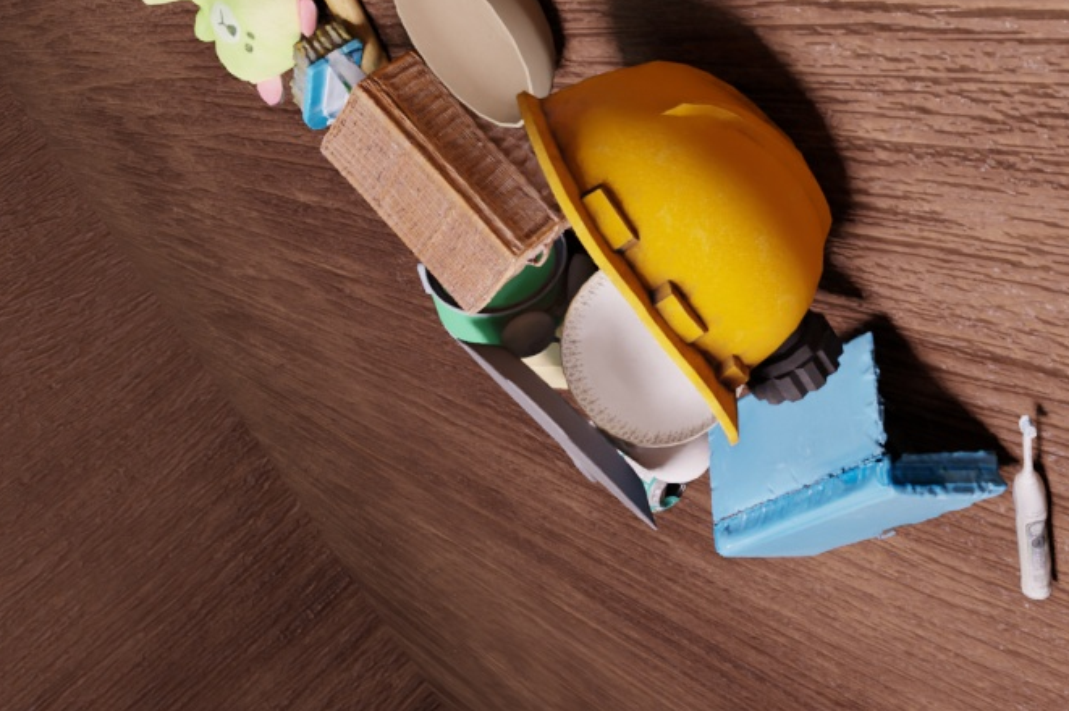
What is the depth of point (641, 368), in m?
1.095
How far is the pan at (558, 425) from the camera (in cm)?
122.1
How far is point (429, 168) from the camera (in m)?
1.117
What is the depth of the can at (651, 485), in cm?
138.9
